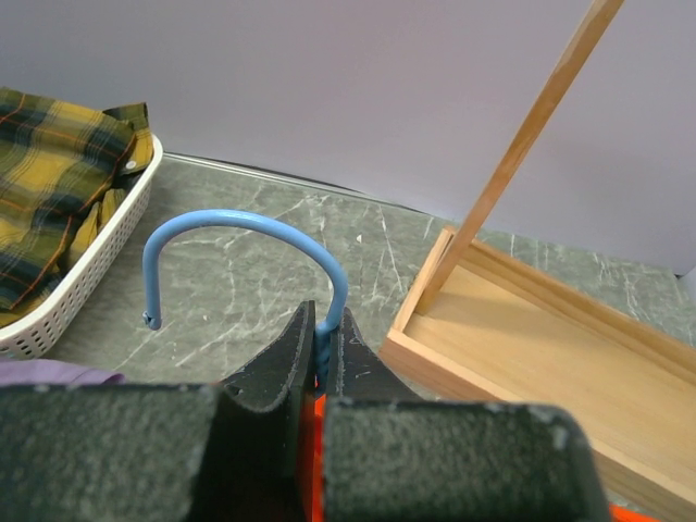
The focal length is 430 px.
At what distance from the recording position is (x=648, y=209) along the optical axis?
2.295ft

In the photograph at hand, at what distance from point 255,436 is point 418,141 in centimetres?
65.7

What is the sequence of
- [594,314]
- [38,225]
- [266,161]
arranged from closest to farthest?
[38,225] → [594,314] → [266,161]

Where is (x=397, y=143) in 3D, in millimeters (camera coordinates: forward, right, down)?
(663, 79, -188)

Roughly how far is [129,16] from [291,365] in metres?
0.624

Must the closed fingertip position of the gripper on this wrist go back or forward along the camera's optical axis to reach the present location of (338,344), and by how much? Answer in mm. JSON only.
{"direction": "back", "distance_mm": 43}

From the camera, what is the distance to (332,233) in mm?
630

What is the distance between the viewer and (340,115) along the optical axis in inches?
25.04

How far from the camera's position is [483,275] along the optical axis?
2.063 ft

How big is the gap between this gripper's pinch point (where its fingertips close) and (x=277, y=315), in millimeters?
369

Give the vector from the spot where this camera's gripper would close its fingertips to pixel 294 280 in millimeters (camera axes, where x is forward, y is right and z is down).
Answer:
(402, -62, 3)

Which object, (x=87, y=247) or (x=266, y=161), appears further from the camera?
(x=266, y=161)

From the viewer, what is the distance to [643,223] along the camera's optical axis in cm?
71.9

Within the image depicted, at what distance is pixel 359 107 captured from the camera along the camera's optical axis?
624 mm

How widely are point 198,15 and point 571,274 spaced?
67.6 centimetres

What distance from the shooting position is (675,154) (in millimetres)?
630

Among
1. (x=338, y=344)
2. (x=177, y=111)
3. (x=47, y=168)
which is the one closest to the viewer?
(x=338, y=344)

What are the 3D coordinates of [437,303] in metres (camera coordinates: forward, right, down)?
(0.575, 0.123, 0.054)

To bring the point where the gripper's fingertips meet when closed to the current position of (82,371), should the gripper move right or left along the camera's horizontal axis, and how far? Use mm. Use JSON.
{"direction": "left", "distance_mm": 211}

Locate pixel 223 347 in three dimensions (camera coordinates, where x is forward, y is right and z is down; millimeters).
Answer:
(463, -134, 91)

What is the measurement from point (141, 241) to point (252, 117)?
0.251 m

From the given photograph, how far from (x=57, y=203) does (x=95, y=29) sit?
265 millimetres

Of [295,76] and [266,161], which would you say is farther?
[266,161]

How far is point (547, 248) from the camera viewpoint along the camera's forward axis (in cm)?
73.6

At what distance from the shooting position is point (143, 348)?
0.440 m

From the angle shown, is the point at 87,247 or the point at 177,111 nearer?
the point at 87,247

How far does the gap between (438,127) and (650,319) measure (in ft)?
1.495
